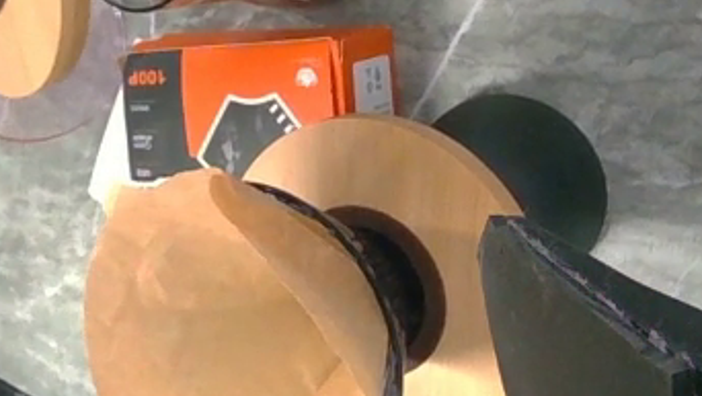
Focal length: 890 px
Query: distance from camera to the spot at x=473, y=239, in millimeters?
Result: roughly 286 mm
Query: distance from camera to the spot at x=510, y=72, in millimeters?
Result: roughly 415 mm
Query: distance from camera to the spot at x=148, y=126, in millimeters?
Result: roughly 455 mm
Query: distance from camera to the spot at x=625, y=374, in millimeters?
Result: roughly 97 mm
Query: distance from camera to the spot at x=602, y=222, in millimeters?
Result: roughly 411 mm
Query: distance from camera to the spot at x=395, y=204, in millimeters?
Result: roughly 295 mm
